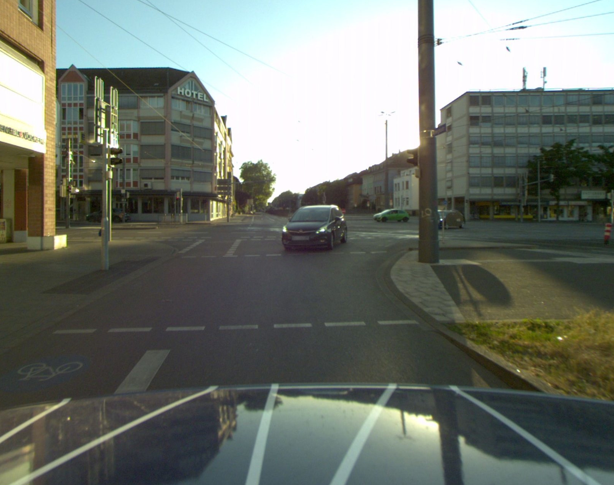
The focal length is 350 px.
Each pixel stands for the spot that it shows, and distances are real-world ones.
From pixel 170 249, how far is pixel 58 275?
5.64m

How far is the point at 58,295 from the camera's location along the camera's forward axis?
6.48 meters

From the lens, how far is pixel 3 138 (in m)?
8.39

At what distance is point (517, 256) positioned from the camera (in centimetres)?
1164

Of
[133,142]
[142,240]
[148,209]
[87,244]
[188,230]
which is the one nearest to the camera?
[87,244]

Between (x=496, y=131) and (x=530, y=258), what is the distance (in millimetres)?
51361

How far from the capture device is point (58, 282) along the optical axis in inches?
294

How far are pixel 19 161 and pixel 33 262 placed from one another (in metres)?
4.38

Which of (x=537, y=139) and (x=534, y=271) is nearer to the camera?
(x=534, y=271)

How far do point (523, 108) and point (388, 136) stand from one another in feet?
80.1

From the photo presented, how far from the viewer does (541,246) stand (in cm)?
1538

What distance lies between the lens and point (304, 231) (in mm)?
12761

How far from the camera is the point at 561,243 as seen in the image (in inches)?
653

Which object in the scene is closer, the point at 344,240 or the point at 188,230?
the point at 344,240

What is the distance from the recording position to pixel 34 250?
11.1 metres

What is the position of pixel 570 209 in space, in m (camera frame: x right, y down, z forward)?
(39.36, -5.35, 56.64)

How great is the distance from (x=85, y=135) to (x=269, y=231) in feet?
106

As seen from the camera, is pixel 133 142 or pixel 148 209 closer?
pixel 133 142

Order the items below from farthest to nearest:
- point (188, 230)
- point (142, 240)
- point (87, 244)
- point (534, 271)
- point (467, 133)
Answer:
point (467, 133) → point (188, 230) → point (142, 240) → point (87, 244) → point (534, 271)

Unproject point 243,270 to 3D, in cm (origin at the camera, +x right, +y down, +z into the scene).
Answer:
(-176, 73, 924)

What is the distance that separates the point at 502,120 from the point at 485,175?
8.64 m

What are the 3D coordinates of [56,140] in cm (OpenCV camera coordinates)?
(-1001, -403, 1256)

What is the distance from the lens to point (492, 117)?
54.1m
